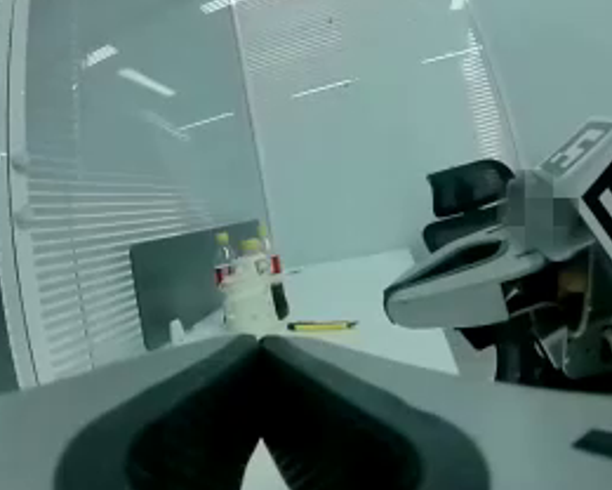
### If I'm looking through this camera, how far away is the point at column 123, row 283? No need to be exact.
Close to 0.70m.

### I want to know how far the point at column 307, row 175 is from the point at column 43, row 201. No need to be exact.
Best guess: 1.22m.

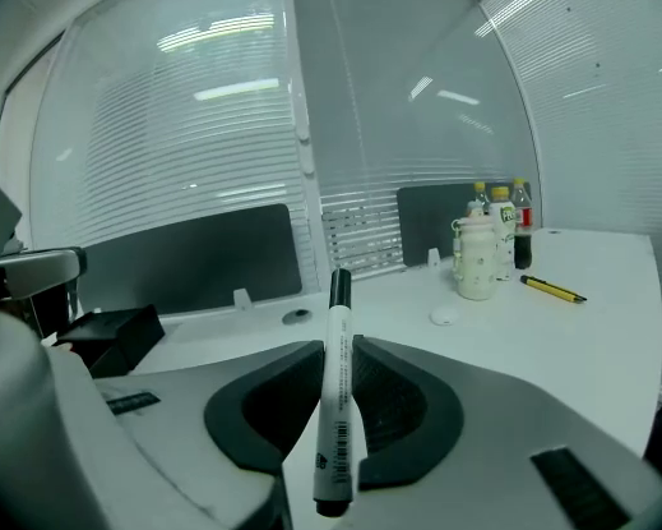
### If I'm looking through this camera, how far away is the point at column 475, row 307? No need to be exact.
Close to 0.31m.

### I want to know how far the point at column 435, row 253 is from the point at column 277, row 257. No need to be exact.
Best guess: 0.46m.

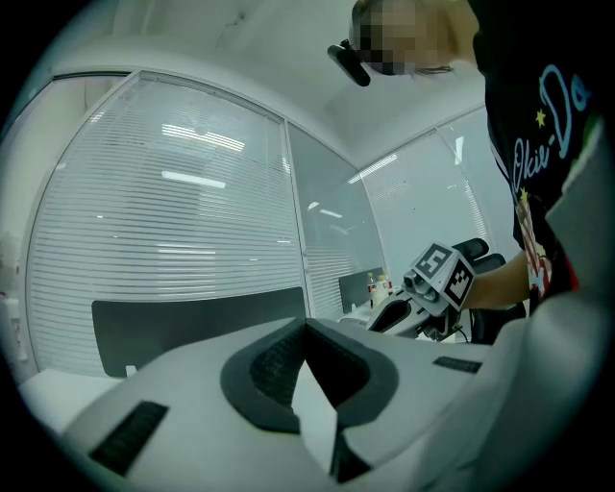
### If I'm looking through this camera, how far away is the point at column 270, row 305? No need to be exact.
Close to 0.54m.

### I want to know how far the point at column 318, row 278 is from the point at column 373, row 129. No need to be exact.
Best guess: 2.11m.

